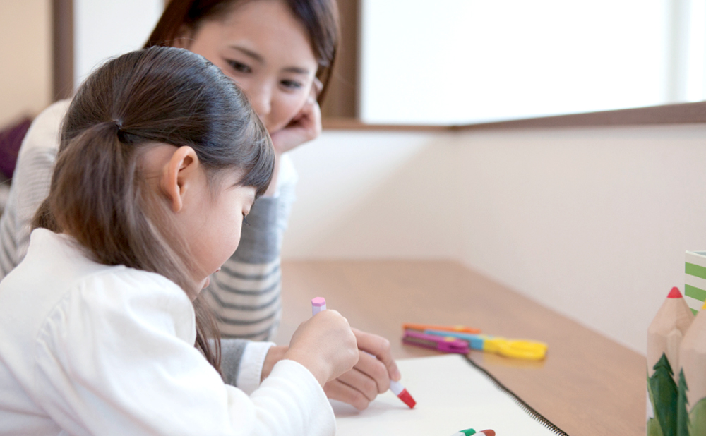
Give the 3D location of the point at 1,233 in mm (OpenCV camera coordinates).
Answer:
(-516, 22, 894)

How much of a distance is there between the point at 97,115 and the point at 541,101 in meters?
1.61

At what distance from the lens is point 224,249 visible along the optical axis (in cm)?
49

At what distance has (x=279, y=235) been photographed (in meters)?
1.00

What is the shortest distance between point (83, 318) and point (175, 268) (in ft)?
0.25

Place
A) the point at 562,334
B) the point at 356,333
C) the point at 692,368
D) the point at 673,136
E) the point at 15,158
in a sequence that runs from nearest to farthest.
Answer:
the point at 692,368 → the point at 356,333 → the point at 673,136 → the point at 562,334 → the point at 15,158

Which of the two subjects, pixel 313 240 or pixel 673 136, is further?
pixel 313 240

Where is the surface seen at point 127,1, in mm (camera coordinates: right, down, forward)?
(-749, -718, 2018)

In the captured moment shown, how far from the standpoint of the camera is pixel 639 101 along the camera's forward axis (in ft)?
5.08

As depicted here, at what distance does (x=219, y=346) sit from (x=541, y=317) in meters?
0.63

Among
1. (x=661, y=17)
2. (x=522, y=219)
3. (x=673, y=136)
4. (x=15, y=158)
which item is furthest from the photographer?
(x=15, y=158)

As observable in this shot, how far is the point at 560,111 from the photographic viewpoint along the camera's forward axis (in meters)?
1.72

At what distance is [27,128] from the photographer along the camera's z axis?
2807mm

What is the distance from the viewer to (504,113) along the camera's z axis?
2.02m

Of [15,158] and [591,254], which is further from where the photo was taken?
[15,158]

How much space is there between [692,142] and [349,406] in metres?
0.52

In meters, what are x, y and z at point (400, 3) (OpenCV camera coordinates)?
(0.16, -0.71, 2.03)

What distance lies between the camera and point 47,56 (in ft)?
11.2

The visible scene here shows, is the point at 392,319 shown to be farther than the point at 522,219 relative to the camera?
No

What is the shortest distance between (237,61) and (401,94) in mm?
1293

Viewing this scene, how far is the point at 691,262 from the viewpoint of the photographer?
518 millimetres

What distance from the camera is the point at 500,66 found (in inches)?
79.8

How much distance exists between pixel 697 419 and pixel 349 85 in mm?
1797
